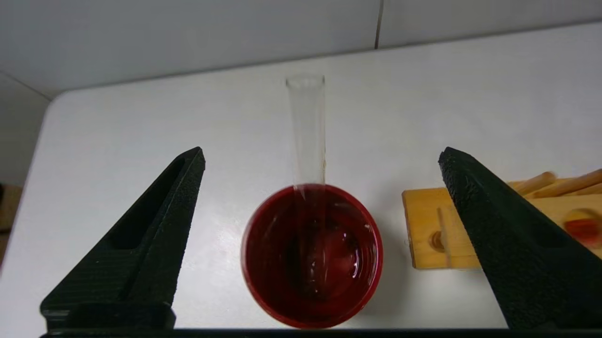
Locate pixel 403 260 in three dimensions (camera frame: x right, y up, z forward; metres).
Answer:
(0.087, -0.077, 0.248)

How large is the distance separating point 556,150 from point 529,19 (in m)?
0.131

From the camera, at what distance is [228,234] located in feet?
0.918

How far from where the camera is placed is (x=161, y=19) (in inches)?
10.92

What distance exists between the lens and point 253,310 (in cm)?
25.5

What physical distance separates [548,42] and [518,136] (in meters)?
0.109

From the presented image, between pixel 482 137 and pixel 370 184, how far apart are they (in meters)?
0.109

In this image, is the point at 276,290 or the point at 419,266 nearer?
the point at 276,290

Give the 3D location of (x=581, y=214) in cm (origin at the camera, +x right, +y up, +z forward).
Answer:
(15.3, -2.6, 16.2)

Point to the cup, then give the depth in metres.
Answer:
(311, 256), 0.248 metres

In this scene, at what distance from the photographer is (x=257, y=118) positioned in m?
0.314

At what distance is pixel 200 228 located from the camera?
0.286m

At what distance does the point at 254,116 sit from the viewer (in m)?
0.315

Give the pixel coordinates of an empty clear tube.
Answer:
[308,126]

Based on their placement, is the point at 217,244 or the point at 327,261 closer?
the point at 327,261

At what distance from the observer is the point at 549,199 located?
165 mm

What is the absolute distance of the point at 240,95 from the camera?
1.073ft

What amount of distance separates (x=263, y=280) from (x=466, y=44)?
29.7cm

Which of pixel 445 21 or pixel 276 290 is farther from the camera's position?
pixel 445 21
